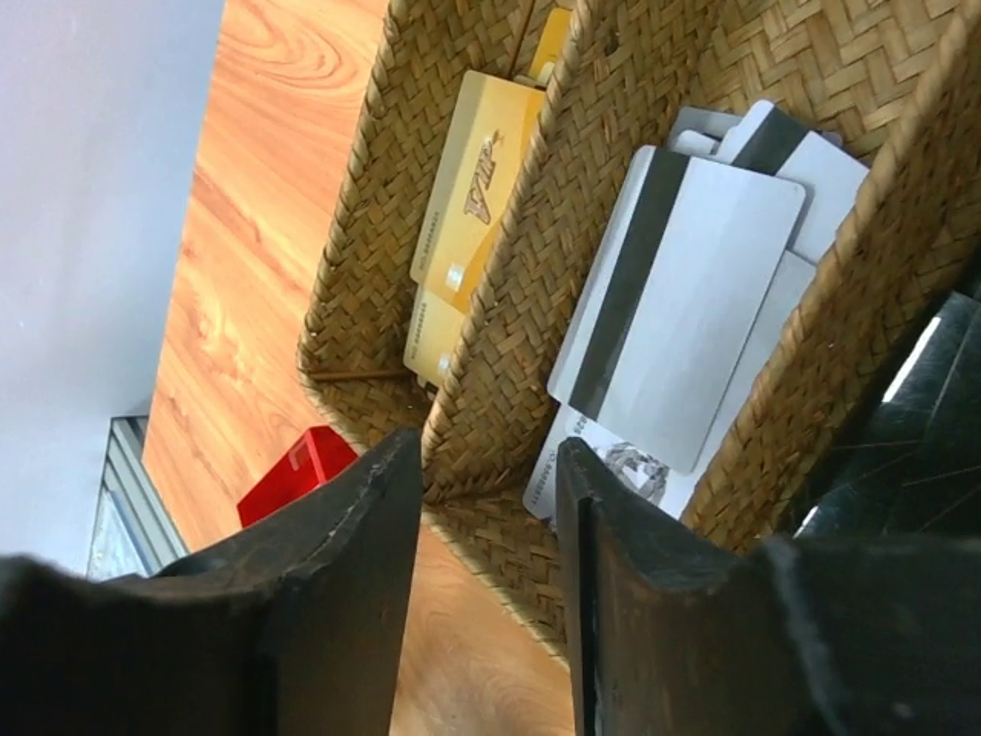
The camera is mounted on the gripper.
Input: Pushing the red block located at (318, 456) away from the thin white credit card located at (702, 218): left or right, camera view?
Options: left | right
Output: left
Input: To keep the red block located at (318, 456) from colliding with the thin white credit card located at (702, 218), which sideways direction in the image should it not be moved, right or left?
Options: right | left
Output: right
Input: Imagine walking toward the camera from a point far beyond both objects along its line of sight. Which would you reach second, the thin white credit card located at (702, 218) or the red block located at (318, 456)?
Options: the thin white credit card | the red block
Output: the thin white credit card
